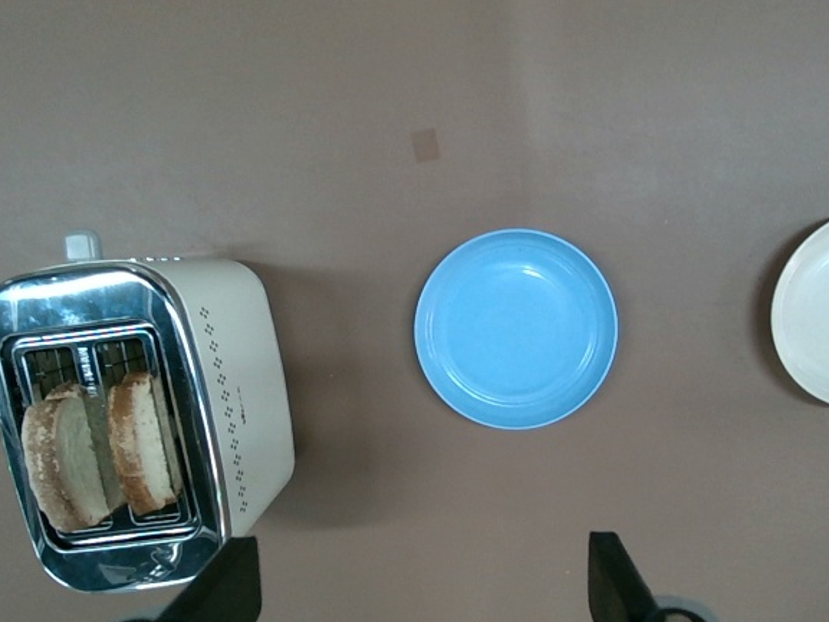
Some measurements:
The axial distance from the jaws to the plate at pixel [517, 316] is 40 centimeters.
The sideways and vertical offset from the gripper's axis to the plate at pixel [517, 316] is 6 centimeters right and 5 centimeters up.
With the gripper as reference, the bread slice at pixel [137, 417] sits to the left.
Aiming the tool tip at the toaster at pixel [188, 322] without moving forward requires 19 centimeters left and 5 centimeters up.
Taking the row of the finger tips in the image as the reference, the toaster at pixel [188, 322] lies above it.
